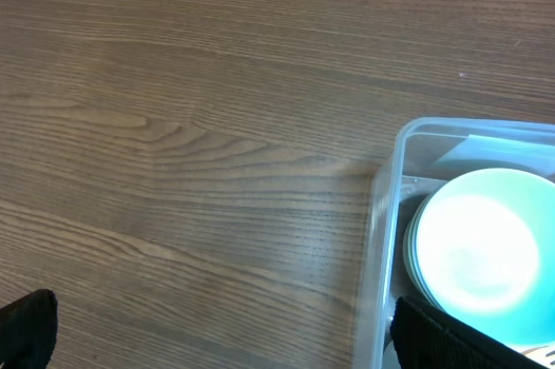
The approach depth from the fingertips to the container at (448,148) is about 167 millimetres.
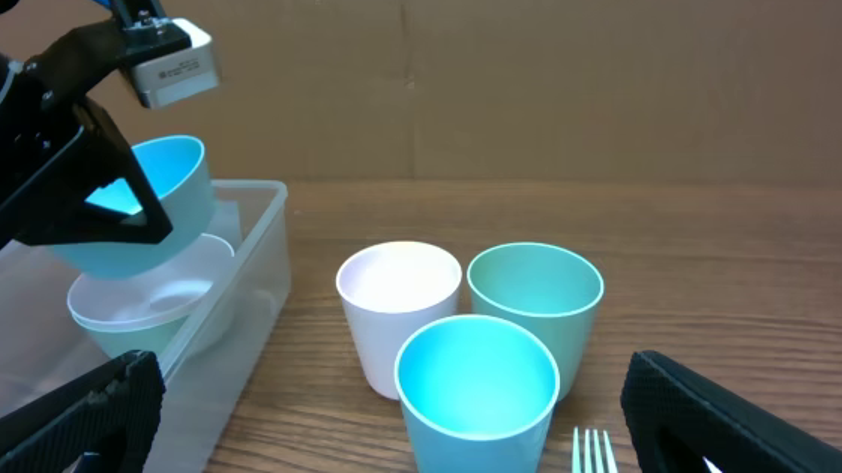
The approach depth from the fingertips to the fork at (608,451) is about 121 millimetres.
